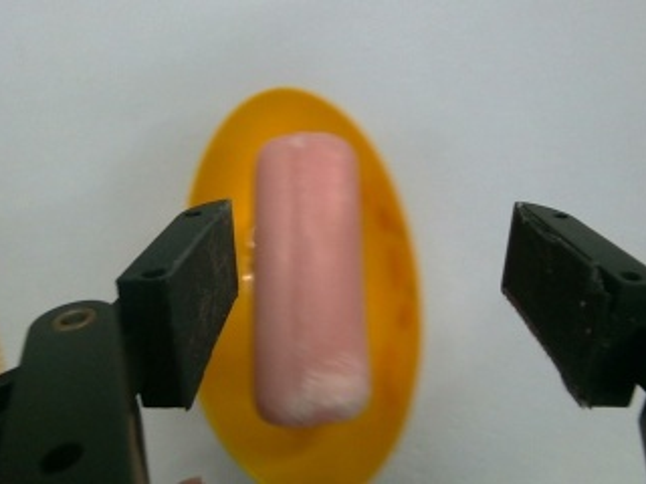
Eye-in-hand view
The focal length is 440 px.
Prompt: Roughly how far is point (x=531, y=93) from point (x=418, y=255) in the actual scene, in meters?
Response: Close to 0.111m.

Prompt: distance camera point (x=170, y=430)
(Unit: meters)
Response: Approximately 0.168m.

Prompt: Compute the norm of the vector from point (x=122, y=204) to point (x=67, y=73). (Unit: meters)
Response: Approximately 0.069m.

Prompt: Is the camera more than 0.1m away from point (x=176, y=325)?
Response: Nope.

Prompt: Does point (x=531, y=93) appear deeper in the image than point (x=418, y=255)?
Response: Yep.

